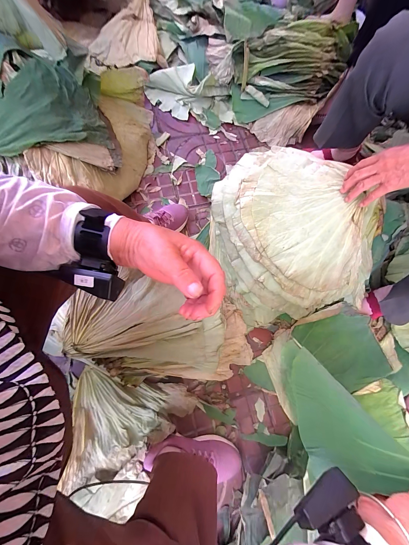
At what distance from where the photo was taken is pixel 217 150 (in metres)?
0.867

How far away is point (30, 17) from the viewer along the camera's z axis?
0.495 metres

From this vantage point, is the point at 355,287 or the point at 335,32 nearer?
the point at 355,287

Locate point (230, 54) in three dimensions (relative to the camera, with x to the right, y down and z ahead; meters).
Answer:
(0.096, -0.800, 0.839)

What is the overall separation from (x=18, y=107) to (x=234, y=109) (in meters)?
0.699

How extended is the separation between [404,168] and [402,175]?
1.2 centimetres

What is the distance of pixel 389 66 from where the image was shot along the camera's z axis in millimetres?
438

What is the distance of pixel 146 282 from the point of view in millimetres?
624

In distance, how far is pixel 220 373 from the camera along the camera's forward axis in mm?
613

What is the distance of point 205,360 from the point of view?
581 millimetres

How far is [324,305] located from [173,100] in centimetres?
93.0

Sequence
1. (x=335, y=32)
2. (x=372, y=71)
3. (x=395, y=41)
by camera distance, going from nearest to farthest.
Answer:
1. (x=395, y=41)
2. (x=372, y=71)
3. (x=335, y=32)

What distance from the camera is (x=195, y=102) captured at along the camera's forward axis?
2.907ft

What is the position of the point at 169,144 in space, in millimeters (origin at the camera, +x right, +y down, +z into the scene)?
(-134, -482, 852)

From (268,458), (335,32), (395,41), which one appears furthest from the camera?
(335,32)

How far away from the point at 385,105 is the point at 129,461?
1.018 meters

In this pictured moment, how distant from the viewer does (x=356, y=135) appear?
633 mm

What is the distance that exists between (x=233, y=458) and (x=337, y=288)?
50.0 centimetres

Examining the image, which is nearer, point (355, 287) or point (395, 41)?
point (395, 41)

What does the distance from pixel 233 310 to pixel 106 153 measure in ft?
1.930

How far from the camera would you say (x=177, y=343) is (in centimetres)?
56.7

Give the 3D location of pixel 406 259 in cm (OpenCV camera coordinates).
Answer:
(63.7, -3.8, 71.3)

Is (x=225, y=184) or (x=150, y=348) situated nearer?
(x=150, y=348)
